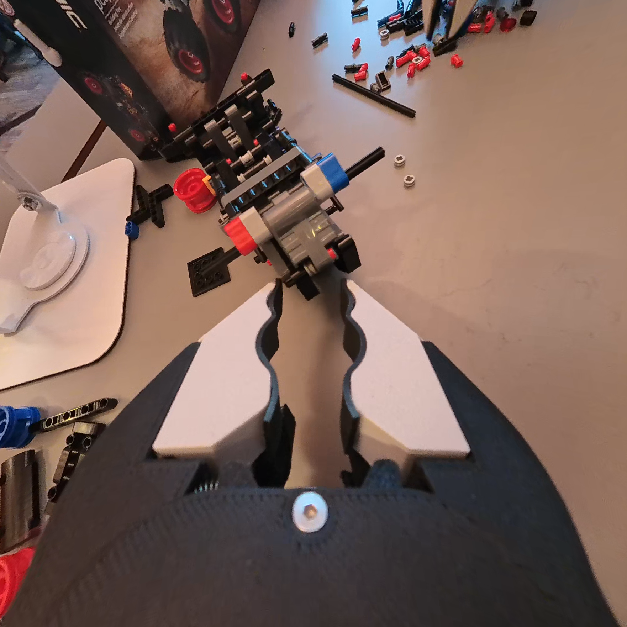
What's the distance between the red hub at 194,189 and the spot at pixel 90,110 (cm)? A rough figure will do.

28 centimeters.

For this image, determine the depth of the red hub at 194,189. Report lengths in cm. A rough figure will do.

24 centimeters.

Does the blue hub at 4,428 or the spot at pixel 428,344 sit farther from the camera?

The blue hub at 4,428.

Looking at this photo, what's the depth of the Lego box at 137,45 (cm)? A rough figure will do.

21 centimeters.

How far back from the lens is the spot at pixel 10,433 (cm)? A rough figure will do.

20 centimeters.

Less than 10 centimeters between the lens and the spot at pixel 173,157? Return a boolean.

False

